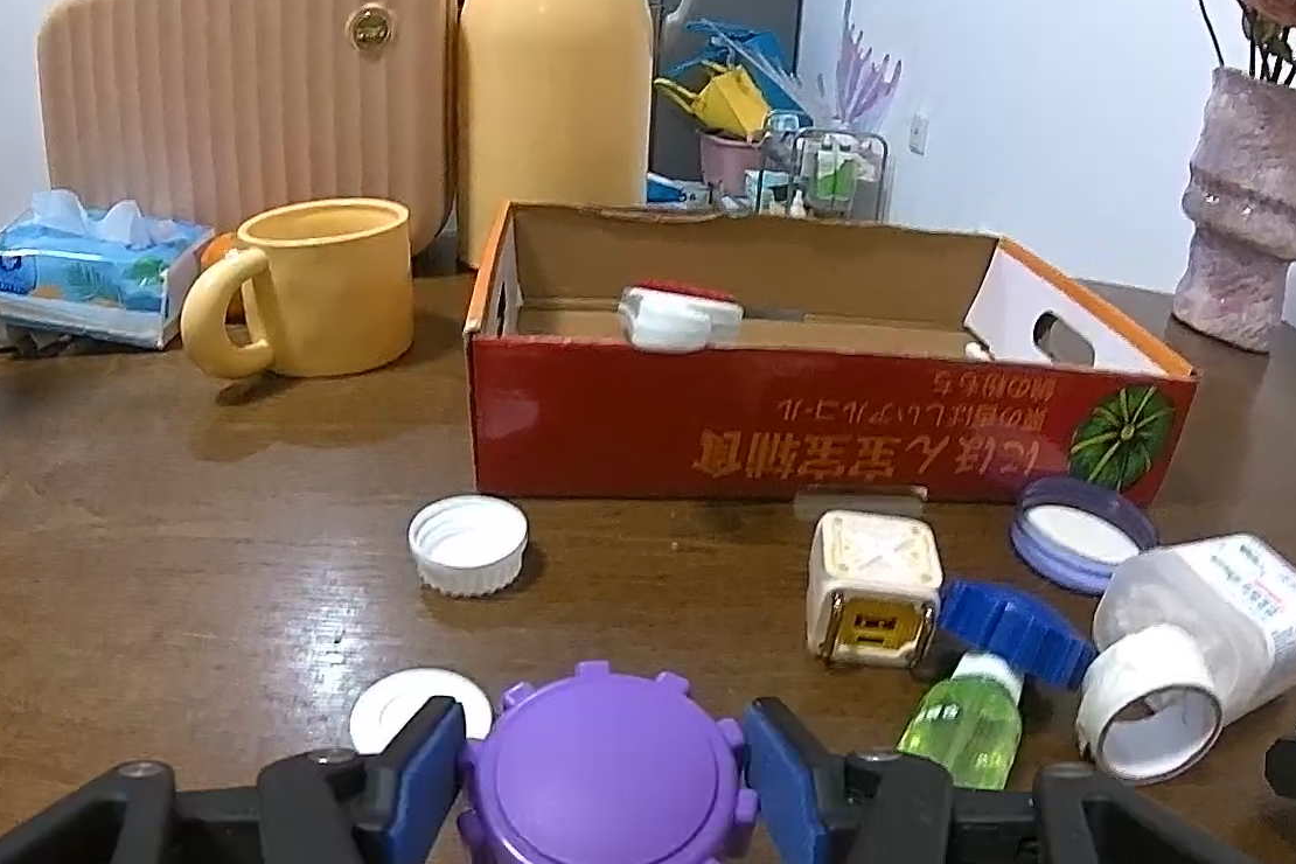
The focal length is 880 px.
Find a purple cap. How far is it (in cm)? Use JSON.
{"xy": [608, 802], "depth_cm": 12.6}
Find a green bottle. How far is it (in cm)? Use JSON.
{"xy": [964, 723], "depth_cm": 21.5}
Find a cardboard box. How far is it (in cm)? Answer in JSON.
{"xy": [855, 380], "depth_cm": 32.5}
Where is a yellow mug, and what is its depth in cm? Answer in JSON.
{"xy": [322, 274], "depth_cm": 41.5}
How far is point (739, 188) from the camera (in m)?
2.598
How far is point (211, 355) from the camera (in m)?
0.402
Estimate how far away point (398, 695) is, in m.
0.243
